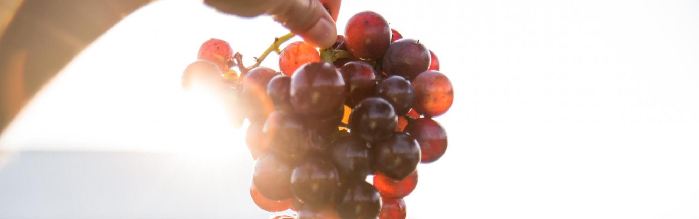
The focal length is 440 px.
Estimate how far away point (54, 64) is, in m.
0.20
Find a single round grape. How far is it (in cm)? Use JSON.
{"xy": [258, 93], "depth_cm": 16.9}
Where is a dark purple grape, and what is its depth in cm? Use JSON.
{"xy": [316, 89], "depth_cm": 14.4}
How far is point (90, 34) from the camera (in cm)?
20.7
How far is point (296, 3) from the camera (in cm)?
18.6
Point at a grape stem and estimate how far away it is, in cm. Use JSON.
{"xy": [263, 54], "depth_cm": 19.3}
